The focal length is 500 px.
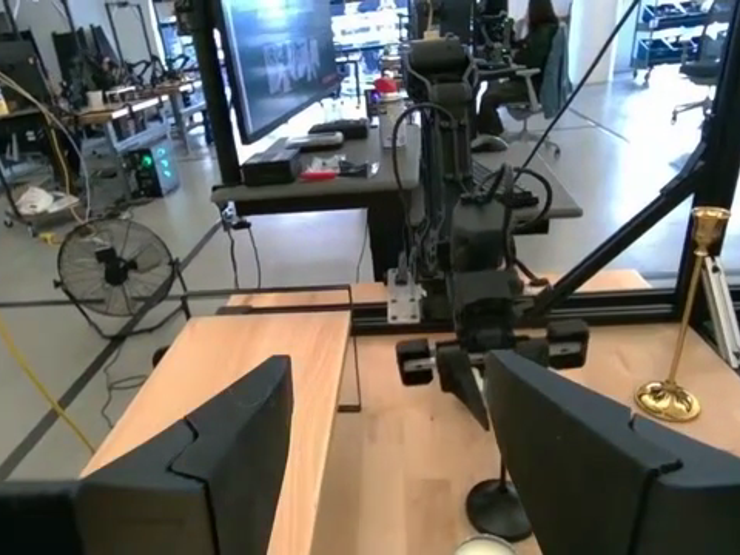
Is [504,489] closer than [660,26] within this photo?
Yes

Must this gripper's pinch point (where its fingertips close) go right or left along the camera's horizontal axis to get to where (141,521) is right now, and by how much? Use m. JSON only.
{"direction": "left", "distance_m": 0.023}

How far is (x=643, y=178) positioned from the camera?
3754 millimetres

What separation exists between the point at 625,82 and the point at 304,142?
17.871 ft

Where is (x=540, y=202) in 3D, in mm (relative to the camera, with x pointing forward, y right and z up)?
(1076, 356, 157)

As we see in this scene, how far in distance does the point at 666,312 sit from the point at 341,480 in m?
0.560

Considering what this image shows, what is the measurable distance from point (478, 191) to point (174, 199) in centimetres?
431.6

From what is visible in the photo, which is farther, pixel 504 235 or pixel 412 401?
pixel 412 401

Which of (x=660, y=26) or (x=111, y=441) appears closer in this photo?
(x=111, y=441)

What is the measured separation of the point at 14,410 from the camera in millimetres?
2011

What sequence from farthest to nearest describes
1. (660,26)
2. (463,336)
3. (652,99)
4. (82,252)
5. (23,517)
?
(652,99)
(660,26)
(82,252)
(463,336)
(23,517)

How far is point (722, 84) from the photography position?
647 millimetres

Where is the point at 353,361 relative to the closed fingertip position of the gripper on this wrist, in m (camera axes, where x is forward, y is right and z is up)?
(0.634, -0.028, -0.105)

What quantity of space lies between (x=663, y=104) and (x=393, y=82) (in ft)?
17.705

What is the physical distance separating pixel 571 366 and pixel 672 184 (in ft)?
1.177

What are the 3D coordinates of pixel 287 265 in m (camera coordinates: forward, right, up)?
(2.954, -0.495, 0.068)

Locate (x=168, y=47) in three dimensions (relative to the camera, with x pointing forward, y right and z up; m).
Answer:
(5.031, -2.084, 2.384)

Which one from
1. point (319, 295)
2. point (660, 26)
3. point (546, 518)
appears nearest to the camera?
point (546, 518)

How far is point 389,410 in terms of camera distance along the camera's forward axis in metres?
0.643

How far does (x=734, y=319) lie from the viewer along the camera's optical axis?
700 millimetres

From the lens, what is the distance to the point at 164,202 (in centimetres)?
432.1

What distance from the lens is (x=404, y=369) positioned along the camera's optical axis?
511 millimetres

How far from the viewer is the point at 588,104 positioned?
5.405 m

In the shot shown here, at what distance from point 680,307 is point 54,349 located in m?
2.679

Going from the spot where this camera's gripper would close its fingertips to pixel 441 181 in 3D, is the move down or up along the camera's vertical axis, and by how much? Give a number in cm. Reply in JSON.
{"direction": "up", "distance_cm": 13.5}

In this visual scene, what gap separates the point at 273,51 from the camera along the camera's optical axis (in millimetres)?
1088

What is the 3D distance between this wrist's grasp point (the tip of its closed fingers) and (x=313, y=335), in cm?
43.8
